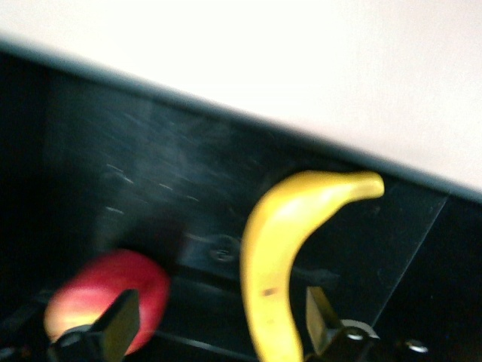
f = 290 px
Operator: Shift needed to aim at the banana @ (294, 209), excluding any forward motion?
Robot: 0.044 metres to the right and 0.043 metres up, roughly.
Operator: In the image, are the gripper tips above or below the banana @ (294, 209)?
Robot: The gripper tips appear below the banana @ (294, 209) in the image.
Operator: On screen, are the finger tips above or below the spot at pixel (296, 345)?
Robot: The finger tips appear above the spot at pixel (296, 345) in the image.
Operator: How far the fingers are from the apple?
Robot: About 0.094 metres from the apple.
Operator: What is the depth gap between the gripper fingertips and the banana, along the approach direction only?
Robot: About 0.035 metres, forward only.
